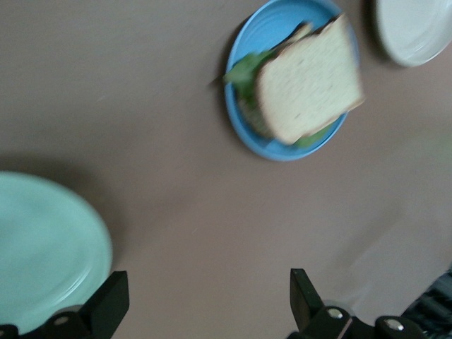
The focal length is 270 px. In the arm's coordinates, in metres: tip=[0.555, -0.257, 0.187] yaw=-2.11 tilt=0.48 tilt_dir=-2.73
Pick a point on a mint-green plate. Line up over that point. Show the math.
Mint-green plate: at (55, 244)
Spot straight below the gripper: (156, 173)
Error right in the image ≈ -0.120 m
Error up in the image ≈ -0.059 m
Image right, in the arm's axes = (cos(yaw), sin(yaw)) = (cos(-2.11), sin(-2.11)) = (-0.513, -0.858)
Image up, in the arm's axes = (-sin(yaw), cos(yaw)) = (0.858, -0.513)
Move = error right * image right + error up * image up = -0.120 * (-0.513, -0.858) + (-0.059) * (0.858, -0.513) = (0.011, 0.133) m
Goal = tip + move = (0.555, -0.257) + (0.011, 0.133) = (0.566, -0.124) m
Distance to move = sqrt(0.011^2 + 0.133^2) = 0.133 m
Lined up before moving (within 0.02 m)? 0.133 >= 0.02, so no
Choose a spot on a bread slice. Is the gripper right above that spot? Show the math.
Bread slice: at (306, 86)
Spot straight below the gripper: (156, 173)
Error right in the image ≈ 0.169 m
Error up in the image ≈ 0.097 m
Image right, in the arm's axes = (cos(yaw), sin(yaw)) = (cos(-2.11), sin(-2.11)) = (-0.513, -0.858)
Image up, in the arm's axes = (-sin(yaw), cos(yaw)) = (0.858, -0.513)
Move = error right * image right + error up * image up = 0.169 * (-0.513, -0.858) + 0.097 * (0.858, -0.513) = (-0.003, -0.195) m
Goal = tip + move = (0.555, -0.257) + (-0.003, -0.195) = (0.552, -0.452) m
Distance to move = sqrt((-0.003)^2 + (-0.195)^2) = 0.195 m
Lined up (within 0.02 m)? 0.195 >= 0.02, so no
